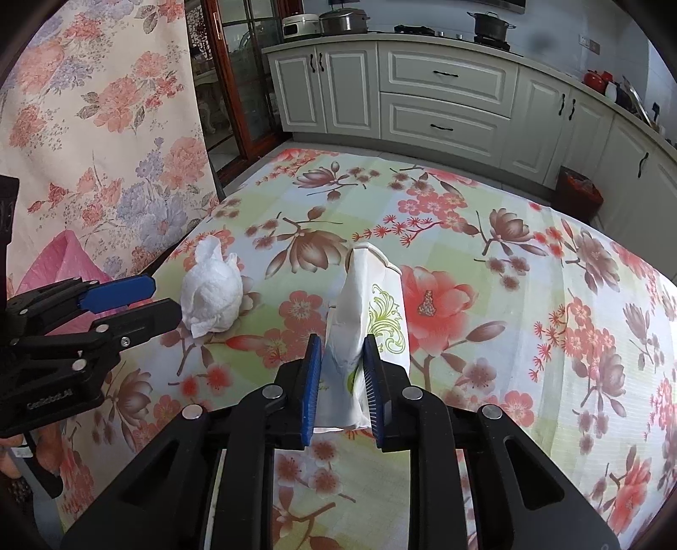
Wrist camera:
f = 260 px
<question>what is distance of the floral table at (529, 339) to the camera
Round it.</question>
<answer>About 0.15 m</answer>
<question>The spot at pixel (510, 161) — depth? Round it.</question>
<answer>About 1.11 m</answer>
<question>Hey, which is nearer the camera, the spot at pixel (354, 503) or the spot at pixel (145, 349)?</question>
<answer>The spot at pixel (354, 503)</answer>
